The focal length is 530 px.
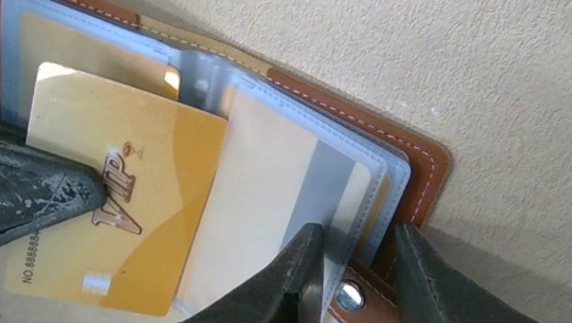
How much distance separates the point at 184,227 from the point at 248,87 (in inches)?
2.15

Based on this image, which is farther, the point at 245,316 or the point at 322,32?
the point at 322,32

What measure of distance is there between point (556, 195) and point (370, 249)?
5.3cm

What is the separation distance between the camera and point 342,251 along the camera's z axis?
154mm

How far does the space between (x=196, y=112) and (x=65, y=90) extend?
0.124 feet

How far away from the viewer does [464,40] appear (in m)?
0.13

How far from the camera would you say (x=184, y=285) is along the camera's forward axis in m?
0.20

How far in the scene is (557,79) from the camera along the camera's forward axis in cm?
11.7

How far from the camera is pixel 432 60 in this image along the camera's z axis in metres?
0.13

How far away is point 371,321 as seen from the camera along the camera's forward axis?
0.15 meters

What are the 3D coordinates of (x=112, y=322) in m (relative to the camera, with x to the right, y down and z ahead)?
(-0.074, 0.070, 0.241)

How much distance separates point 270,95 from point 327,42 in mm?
22

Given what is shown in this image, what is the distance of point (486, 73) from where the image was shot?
0.413 feet

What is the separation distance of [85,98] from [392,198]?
3.69 inches

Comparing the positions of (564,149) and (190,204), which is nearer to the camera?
(564,149)

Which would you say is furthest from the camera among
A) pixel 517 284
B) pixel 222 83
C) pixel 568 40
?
pixel 222 83

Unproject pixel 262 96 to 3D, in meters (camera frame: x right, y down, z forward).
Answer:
(-0.006, -0.018, 0.155)

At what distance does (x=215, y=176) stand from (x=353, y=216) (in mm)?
48

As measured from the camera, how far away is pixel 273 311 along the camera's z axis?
85 mm

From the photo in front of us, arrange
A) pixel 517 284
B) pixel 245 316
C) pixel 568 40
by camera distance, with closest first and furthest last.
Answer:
pixel 245 316
pixel 568 40
pixel 517 284

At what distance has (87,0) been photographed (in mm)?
176

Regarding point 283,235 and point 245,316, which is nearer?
point 245,316

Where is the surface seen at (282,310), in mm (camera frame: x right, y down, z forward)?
(0, 24, 86)
